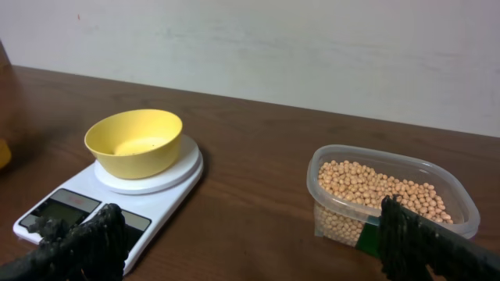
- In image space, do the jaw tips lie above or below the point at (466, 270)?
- Above.
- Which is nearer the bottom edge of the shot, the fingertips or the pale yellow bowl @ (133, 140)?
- The fingertips.
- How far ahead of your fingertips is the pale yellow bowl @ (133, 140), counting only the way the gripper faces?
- About 26.0 cm.
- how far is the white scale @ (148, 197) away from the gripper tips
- About 24.6 cm.
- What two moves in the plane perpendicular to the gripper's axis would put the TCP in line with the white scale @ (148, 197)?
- 12.1 cm left, then 12.1 cm down.
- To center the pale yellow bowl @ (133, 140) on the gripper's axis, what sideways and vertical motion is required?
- 16.8 cm left, then 8.4 cm down.
